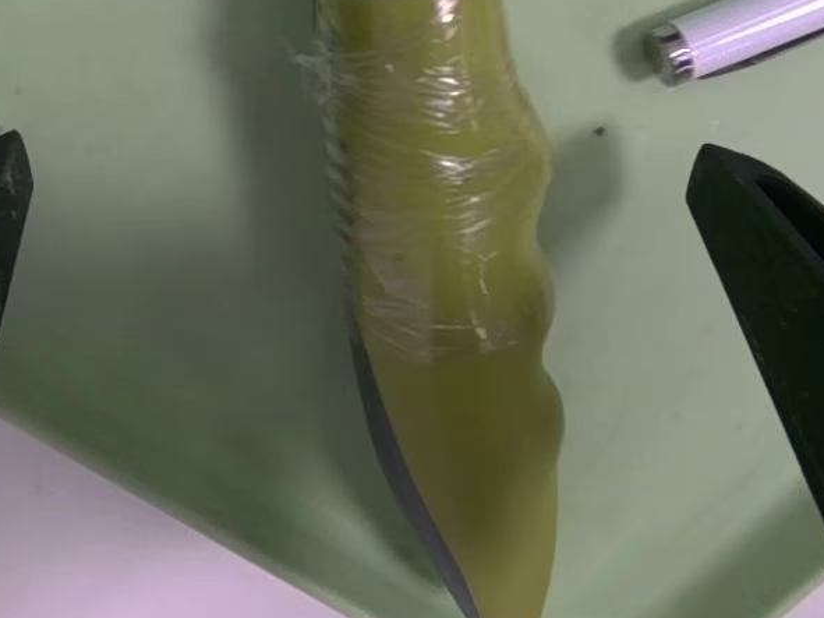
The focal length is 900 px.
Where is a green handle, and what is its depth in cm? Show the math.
Pixel: (451, 253)
Edge pixels: (356, 324), (551, 308)
Apparent size = √((551 − 356)² + (324 − 308)²) = 196 px
Physical size ≈ 2.6 cm
Depth = focal length × physical size ÷ apparent size = 900 × 2.6 ÷ 196 = 11.9 cm
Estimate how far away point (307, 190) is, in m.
0.137
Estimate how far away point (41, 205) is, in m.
0.136
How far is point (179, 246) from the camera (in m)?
0.139
